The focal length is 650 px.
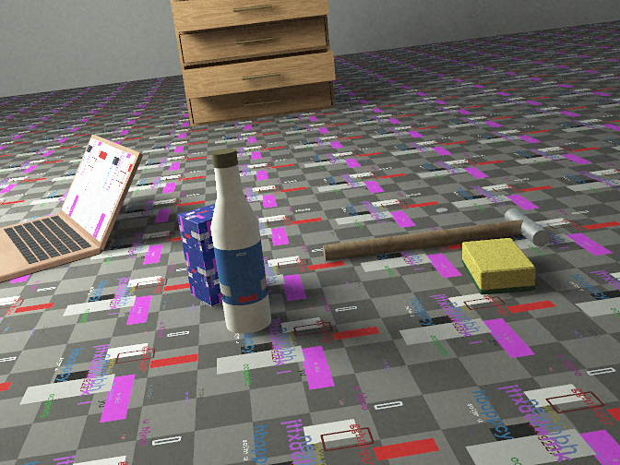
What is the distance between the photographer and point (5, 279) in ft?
3.540

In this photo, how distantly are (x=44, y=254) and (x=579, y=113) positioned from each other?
147.6 cm

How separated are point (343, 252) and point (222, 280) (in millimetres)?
260

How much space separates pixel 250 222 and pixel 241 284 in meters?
0.079

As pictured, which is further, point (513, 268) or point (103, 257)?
point (103, 257)

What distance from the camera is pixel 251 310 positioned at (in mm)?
820

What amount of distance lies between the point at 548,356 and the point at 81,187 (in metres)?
0.987

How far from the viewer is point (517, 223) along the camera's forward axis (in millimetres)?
1036

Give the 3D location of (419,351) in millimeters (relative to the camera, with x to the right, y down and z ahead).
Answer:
(125, 136, 750)

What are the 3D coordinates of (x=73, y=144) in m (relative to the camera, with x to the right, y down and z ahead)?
(-0.824, -0.307, 2.244)

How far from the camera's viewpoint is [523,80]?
2.516m

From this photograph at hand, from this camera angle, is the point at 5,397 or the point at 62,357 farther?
the point at 62,357

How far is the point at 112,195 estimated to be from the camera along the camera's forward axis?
1.193m

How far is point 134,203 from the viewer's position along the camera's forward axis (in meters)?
1.456

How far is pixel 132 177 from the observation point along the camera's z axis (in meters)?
1.161

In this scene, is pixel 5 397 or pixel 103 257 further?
pixel 103 257

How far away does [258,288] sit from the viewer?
81.8cm
